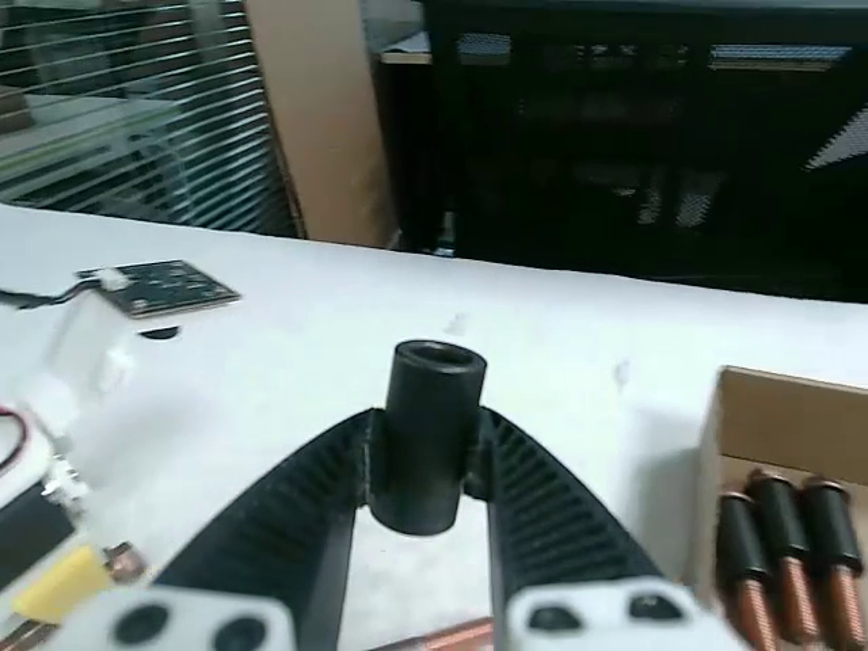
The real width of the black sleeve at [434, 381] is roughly 2 centimetres.
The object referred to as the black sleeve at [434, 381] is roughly 4 centimetres long.
